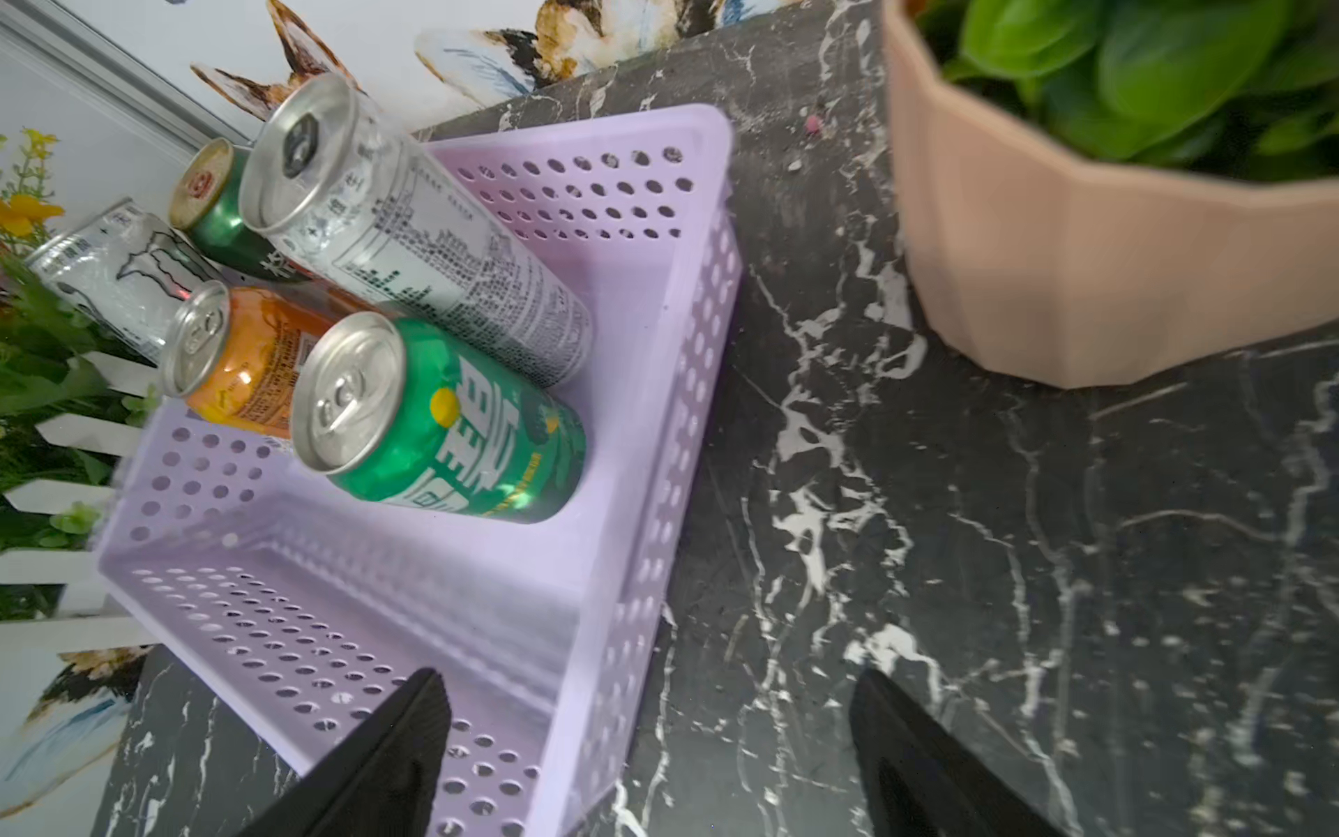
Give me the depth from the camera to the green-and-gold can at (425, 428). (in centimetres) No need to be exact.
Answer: It's roughly 16 centimetres from the lens.
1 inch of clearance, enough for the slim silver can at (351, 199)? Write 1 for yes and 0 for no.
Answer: 0
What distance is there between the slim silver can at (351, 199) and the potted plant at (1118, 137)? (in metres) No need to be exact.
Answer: Around 0.20 metres.
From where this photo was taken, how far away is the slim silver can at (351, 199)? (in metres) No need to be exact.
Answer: The depth is 0.16 metres.
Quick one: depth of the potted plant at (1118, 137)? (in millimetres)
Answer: Around 93 millimetres.
